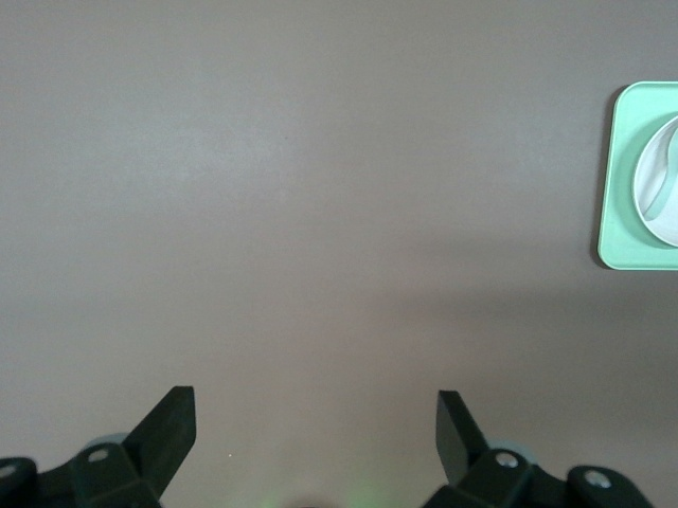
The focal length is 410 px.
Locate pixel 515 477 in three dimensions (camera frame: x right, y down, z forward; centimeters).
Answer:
(4.2, 5.3, 9.8)

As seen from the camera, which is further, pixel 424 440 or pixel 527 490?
pixel 424 440

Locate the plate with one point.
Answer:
(667, 222)

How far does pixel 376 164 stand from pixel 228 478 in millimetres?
563

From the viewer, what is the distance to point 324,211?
60.5 cm

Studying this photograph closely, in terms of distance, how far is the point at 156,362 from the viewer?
643 millimetres

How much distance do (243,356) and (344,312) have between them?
6.85 inches

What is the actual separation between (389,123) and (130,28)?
38.3cm

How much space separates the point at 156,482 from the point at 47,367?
0.67 metres

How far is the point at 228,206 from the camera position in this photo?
1.983ft

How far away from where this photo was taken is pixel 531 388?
2.135ft

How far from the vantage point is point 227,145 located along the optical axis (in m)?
0.59

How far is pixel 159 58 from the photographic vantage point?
0.57 meters

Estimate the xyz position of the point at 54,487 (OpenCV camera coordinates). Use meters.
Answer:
(-0.070, 0.056, 0.100)

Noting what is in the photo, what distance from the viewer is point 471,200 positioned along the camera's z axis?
60.3cm

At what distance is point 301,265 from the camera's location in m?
0.62

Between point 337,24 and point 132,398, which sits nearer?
point 337,24
